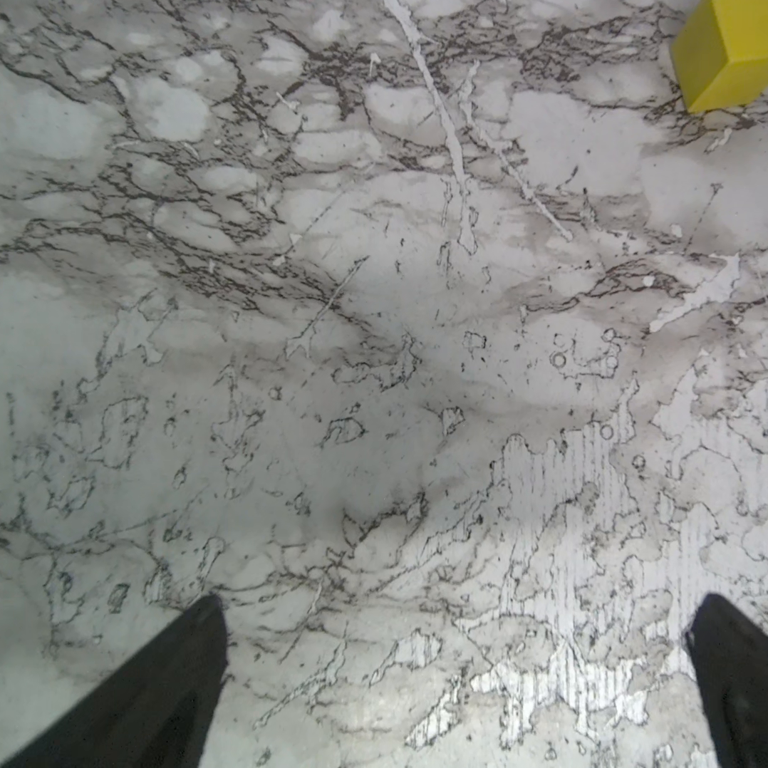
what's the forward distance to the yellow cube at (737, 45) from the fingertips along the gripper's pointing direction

about 14.0 centimeters

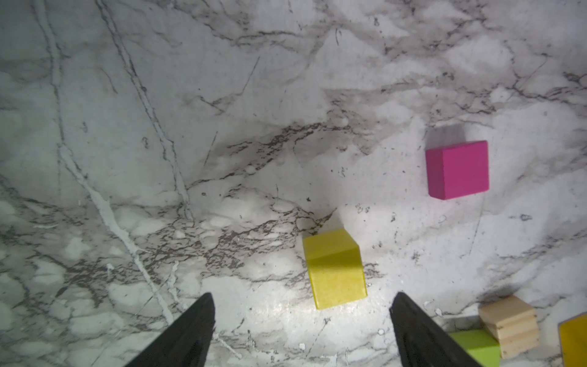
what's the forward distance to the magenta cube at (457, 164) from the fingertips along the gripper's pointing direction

about 5.4 centimeters

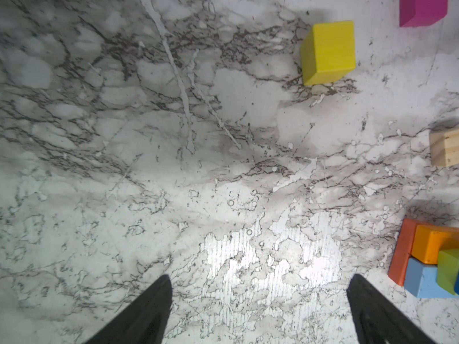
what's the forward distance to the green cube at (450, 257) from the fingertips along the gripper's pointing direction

about 5.2 centimeters

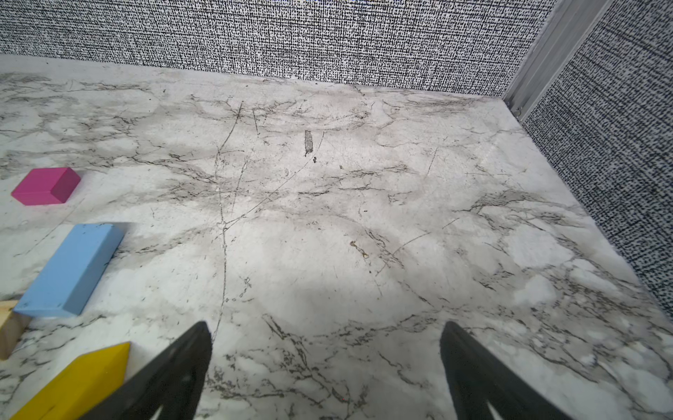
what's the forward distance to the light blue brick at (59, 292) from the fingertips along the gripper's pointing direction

about 5.0 centimeters

